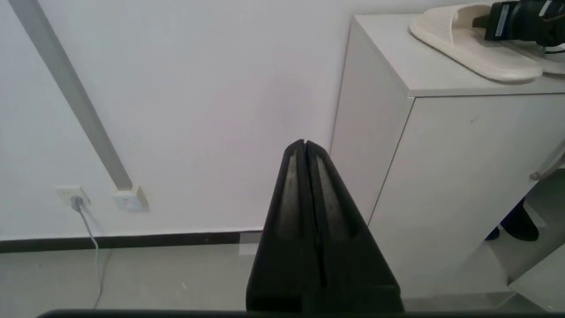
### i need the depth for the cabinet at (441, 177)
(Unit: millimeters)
~461 mm.

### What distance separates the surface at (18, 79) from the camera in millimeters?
~621 mm.

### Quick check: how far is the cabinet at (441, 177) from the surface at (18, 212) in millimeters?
~1183 mm.

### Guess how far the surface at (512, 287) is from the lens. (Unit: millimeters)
~819 mm.

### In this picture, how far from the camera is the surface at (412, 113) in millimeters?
~368 mm.

